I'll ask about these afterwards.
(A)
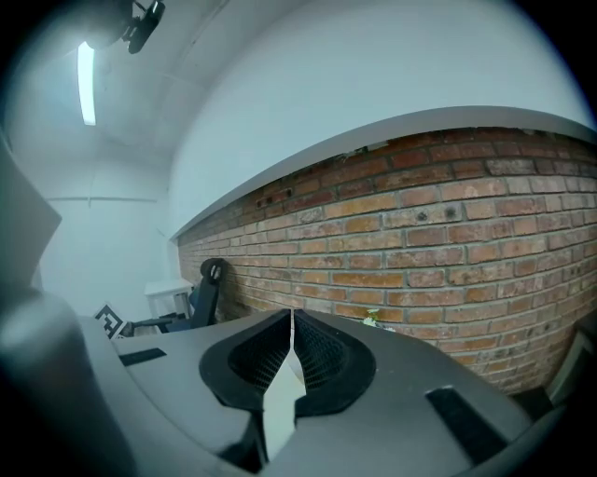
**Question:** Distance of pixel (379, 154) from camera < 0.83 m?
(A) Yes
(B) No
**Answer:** A

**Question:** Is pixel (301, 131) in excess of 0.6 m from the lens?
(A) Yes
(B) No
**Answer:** B

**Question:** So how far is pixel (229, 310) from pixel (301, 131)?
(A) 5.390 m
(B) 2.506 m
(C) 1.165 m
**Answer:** C

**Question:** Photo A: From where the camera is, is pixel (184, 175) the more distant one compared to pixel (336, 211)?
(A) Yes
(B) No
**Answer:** A

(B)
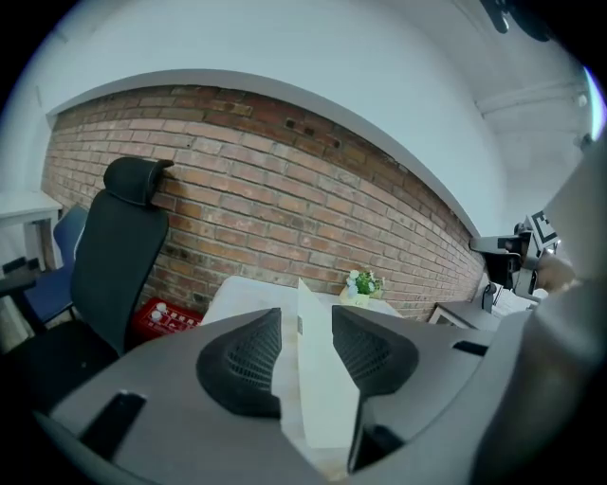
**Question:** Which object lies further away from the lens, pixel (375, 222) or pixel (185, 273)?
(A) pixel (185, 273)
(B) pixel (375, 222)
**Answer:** B

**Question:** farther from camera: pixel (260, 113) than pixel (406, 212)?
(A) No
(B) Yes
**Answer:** A

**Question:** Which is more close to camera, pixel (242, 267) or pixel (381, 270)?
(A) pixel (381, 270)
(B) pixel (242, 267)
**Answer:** B

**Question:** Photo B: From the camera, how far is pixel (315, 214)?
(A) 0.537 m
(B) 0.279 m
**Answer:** A

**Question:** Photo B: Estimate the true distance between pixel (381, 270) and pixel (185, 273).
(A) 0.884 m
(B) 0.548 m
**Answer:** A

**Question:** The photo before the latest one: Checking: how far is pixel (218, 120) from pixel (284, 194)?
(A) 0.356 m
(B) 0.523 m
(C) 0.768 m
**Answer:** C

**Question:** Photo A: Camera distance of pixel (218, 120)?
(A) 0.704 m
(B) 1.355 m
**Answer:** A

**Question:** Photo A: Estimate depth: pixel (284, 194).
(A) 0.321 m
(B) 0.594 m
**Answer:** B

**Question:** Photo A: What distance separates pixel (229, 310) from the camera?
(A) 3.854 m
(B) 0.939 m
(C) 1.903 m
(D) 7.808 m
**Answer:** B

